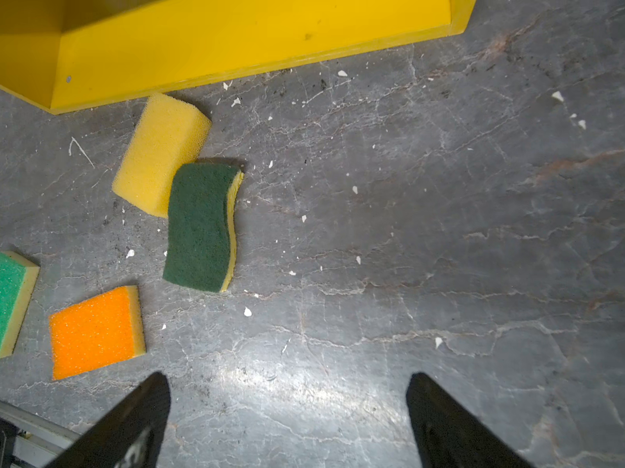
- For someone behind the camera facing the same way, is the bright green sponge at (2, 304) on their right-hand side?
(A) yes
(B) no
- (B) no
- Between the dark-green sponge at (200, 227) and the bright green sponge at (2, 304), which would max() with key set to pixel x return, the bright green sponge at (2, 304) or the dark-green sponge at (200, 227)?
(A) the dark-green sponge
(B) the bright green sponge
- (A) the dark-green sponge
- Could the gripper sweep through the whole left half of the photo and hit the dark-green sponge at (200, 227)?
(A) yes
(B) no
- (A) yes
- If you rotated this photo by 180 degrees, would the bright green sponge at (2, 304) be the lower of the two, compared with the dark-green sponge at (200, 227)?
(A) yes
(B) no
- (B) no
